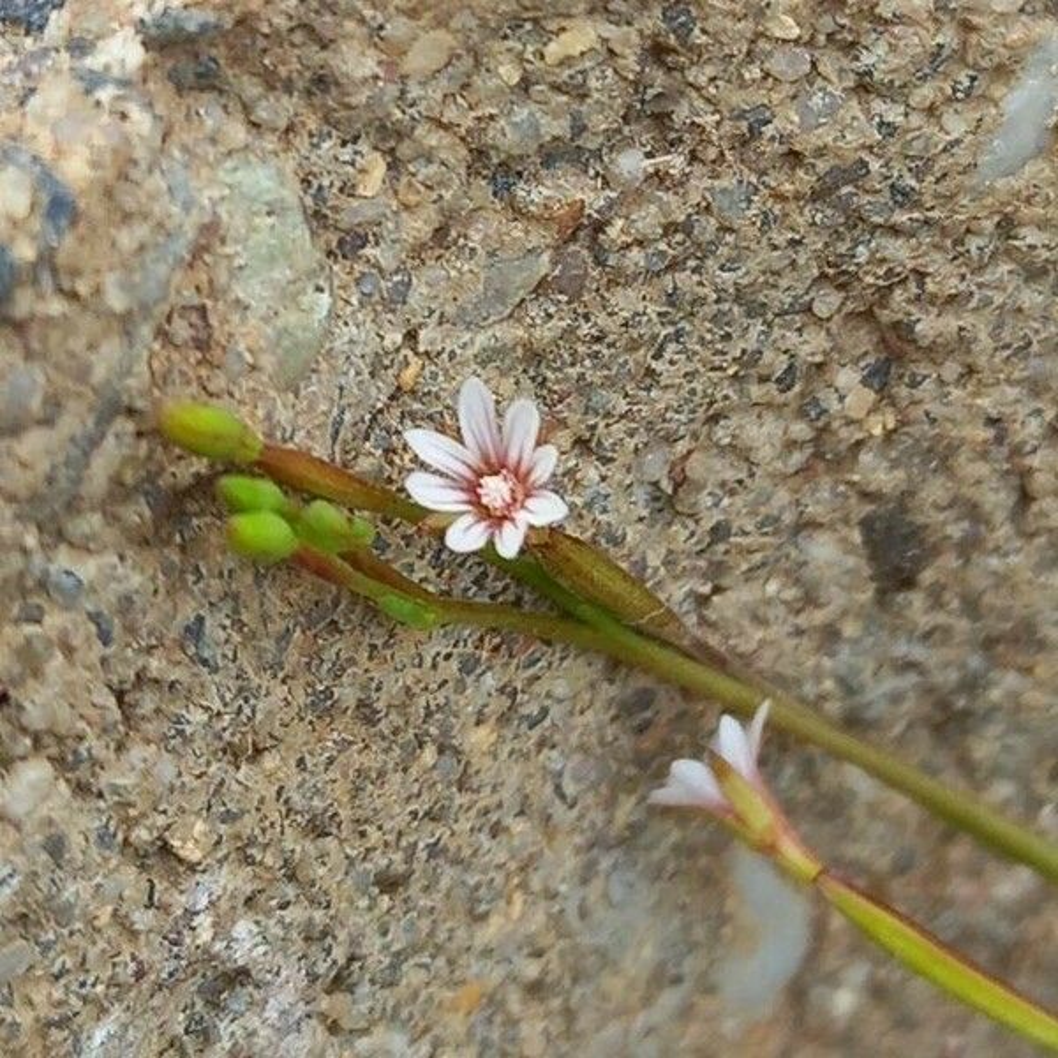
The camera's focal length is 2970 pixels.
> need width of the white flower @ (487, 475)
around 9 millimeters
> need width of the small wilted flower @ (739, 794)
around 8 millimeters
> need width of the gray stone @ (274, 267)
around 5 millimeters
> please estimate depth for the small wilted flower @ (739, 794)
around 192 millimeters
